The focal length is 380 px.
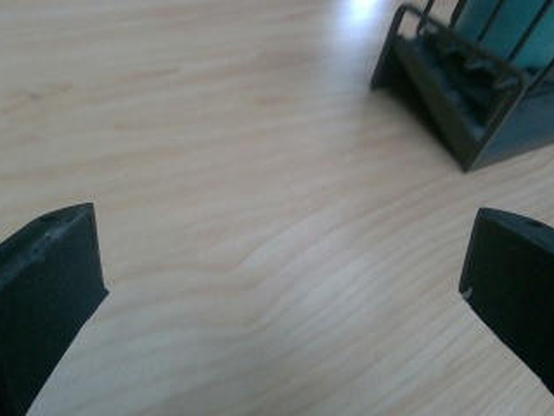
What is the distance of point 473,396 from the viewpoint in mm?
144

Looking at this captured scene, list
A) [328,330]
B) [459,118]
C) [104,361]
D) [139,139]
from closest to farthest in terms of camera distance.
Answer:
1. [104,361]
2. [328,330]
3. [139,139]
4. [459,118]

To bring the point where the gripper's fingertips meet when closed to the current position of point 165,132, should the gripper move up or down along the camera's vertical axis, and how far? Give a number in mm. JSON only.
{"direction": "up", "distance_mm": 49}

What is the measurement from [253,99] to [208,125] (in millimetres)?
42

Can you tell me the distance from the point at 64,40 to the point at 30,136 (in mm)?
109

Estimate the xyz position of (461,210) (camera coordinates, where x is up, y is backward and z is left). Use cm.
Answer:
(-0.1, -20.7, -9.7)

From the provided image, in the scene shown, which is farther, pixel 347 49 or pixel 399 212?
pixel 347 49

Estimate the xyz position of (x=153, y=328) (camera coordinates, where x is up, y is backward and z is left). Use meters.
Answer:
(-0.045, -0.136, 0.046)

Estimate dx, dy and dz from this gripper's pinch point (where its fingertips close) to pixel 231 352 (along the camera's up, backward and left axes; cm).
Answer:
(-4.7, -2.3, 1.8)

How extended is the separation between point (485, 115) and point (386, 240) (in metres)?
0.100

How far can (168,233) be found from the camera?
16.4 centimetres

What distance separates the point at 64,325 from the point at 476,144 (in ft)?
0.719

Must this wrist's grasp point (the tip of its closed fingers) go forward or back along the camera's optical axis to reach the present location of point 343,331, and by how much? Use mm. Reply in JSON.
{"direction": "forward", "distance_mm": 37}

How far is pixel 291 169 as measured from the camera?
0.675 ft

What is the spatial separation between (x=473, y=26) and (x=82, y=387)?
264 mm

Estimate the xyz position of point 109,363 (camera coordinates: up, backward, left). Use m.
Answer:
(-0.054, -0.125, 0.058)

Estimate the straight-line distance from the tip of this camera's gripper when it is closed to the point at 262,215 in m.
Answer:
0.068

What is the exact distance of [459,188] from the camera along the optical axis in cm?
21.9

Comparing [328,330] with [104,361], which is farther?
[328,330]

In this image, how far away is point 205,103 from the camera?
0.233 metres

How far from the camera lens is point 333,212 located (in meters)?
0.190

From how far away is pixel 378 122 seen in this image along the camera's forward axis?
249mm

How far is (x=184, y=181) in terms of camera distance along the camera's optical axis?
0.186m

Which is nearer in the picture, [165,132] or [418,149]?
[165,132]

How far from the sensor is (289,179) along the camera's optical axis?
0.659 feet

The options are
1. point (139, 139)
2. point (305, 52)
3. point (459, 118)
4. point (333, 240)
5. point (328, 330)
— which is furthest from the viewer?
point (305, 52)
